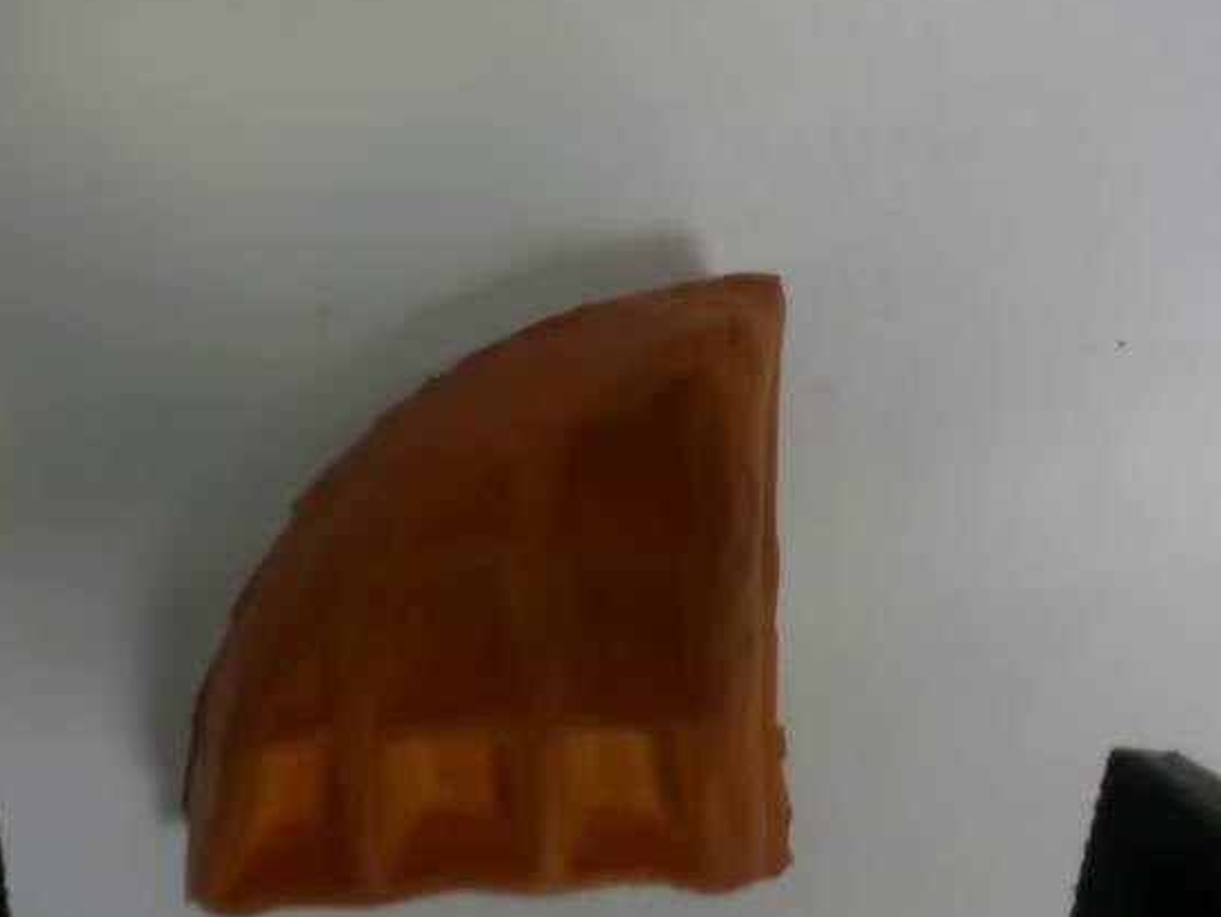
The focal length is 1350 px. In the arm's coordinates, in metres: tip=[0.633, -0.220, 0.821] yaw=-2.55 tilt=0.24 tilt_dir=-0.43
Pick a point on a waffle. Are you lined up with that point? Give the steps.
Waffle: pixel (511, 629)
Spot straight below the gripper: (570, 690)
Error right in the image ≈ -0.007 m
Error up in the image ≈ 0.008 m
Image right, in the arm's axes = (cos(yaw), sin(yaw)) = (cos(-2.55), sin(-2.55)) = (-0.830, -0.558)
Image up, in the arm's axes = (-sin(yaw), cos(yaw)) = (0.558, -0.830)
Move = error right · image right + error up · image up = -0.007 · (-0.830, -0.558) + 0.008 · (0.558, -0.830) = (0.010, -0.003) m
Target = tip + move = (0.633, -0.220) + (0.010, -0.003) = (0.643, -0.223) m
Length of the move = √(0.010² + (-0.003)²) = 0.010 m
Lined up (within 0.02 m)? 0.010 < 0.02, so yes
